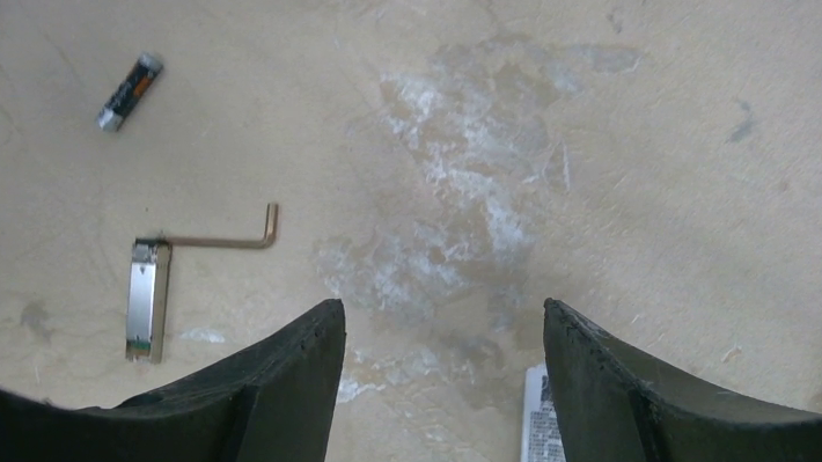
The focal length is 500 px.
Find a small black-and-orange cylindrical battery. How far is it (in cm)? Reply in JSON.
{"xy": [130, 90], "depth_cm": 24.6}
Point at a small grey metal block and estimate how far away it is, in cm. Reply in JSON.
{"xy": [147, 299], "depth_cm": 23.3}
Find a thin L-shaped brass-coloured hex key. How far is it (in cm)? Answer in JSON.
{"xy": [222, 241], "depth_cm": 23.8}
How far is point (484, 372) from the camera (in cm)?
21.6
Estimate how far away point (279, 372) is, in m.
0.090
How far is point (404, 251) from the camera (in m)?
0.226
